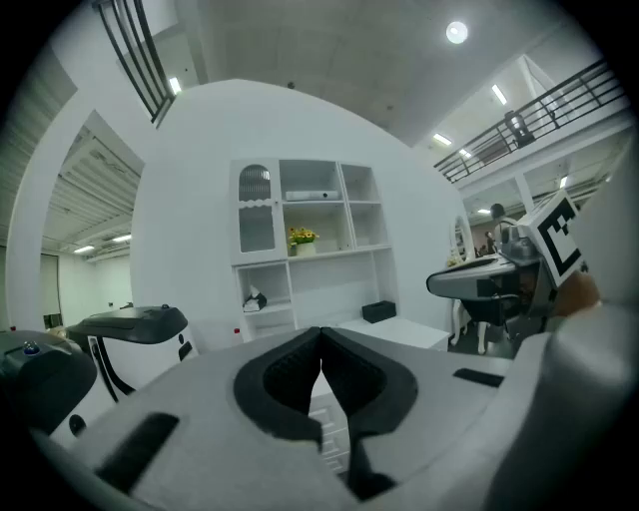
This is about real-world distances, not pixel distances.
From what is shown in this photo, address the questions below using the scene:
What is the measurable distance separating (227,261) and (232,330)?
466mm

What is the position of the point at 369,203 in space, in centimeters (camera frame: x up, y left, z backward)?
(35.9, -34.5, -98.1)

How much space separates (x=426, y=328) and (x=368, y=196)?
998 mm

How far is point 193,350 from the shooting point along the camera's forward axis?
633 mm

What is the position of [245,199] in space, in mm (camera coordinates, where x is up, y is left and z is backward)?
(312, 416, -763)

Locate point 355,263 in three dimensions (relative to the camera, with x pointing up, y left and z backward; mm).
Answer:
(-71, -283, -1158)

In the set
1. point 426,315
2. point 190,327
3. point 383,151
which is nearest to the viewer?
point 190,327

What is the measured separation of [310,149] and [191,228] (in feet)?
3.81

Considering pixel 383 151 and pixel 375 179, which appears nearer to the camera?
pixel 375 179

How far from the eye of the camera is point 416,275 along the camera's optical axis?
1310 millimetres

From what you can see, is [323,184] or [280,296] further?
[323,184]

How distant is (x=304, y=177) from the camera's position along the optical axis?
104.7cm

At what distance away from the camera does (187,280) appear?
83.2cm

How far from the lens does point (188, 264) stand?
845 mm

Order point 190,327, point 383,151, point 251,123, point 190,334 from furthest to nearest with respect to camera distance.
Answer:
point 383,151 > point 251,123 > point 190,327 > point 190,334

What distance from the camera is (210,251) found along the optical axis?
35.19 inches

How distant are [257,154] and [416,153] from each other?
6.772ft

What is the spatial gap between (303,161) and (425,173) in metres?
1.75

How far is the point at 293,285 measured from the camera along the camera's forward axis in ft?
3.35

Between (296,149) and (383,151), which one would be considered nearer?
(296,149)

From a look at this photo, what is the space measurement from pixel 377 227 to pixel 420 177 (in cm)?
124.4

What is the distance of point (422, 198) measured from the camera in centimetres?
149.9

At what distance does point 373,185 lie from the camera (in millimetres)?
1041
